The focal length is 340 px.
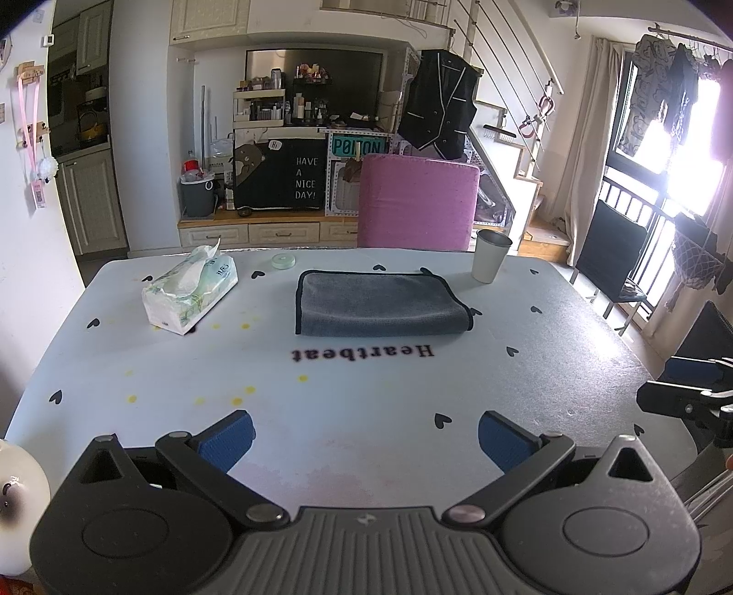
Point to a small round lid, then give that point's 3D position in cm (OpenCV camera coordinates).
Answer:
(283, 261), at (-16.9, -15.0, 68.8)

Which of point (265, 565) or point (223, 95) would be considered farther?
point (223, 95)

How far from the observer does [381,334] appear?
1.805ft

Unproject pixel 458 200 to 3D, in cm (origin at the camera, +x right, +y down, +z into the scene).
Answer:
(59.4, -83.7, 198.3)

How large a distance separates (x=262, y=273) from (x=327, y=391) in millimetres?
332

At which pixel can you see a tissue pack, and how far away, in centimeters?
(190, 293), 49.6 centimeters

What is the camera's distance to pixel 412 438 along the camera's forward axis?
414 mm

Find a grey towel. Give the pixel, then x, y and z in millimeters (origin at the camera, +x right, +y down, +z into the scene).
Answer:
(378, 305), at (25, -50, 601)

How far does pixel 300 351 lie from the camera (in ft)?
1.675

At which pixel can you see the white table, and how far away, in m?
(367, 380), 0.481 m

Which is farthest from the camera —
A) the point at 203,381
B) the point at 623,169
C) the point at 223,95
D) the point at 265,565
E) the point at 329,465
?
the point at 623,169

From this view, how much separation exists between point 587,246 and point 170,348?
2075 millimetres

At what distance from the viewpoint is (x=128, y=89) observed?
50.53 inches

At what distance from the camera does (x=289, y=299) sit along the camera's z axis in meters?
0.610

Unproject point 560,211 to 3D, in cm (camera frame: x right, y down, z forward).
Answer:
(188.8, -117.6, 274.3)

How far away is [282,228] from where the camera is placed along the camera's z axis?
7.063ft

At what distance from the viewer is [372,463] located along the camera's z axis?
15.03 inches

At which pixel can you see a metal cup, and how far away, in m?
[491, 261], 0.690 m

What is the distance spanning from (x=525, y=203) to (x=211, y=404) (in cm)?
261.6

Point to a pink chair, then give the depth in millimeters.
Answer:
[417,202], 1931 millimeters

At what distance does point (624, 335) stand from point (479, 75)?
2.054 m

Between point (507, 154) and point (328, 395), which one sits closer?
point (328, 395)

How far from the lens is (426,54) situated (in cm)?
148.4
